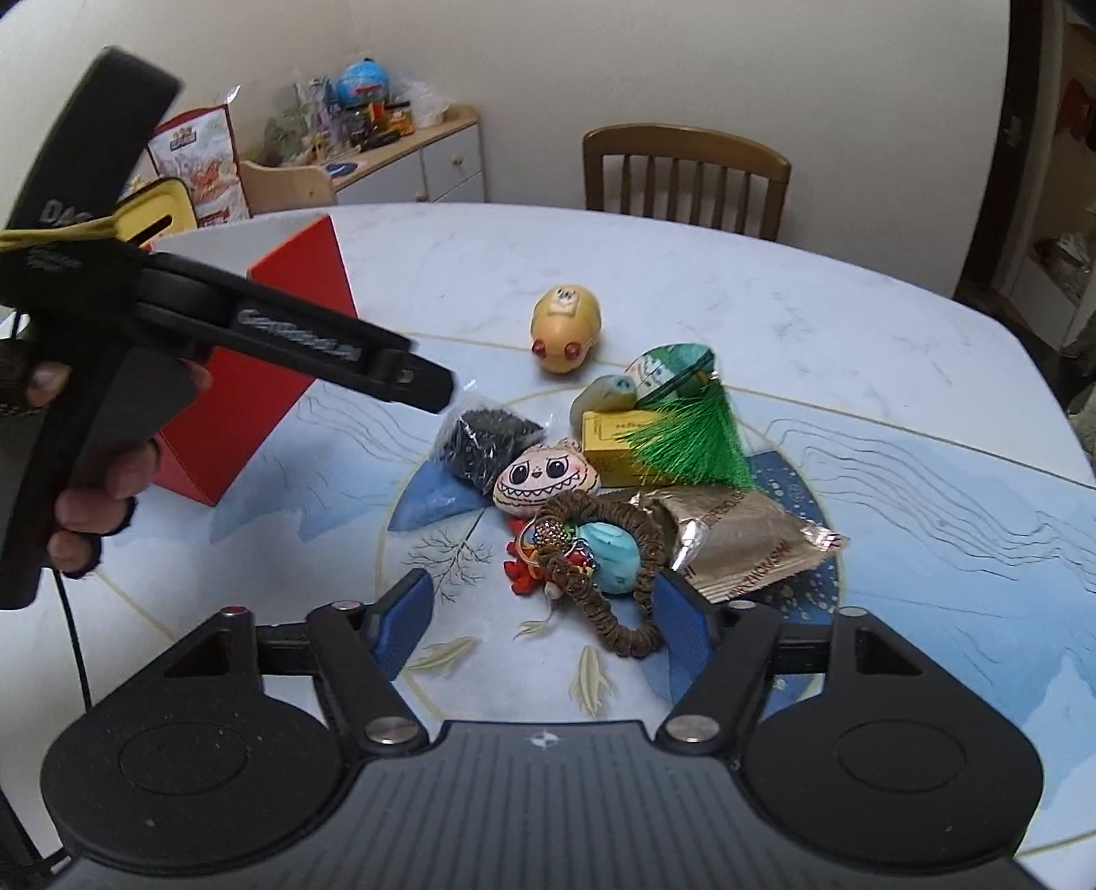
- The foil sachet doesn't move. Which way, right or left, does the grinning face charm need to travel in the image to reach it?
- Right
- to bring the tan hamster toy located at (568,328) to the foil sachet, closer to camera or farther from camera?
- Closer
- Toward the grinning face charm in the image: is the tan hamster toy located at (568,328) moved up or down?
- Down
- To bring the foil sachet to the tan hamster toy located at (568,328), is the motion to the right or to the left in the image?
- Left
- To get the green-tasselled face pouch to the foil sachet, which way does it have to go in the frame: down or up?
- Down
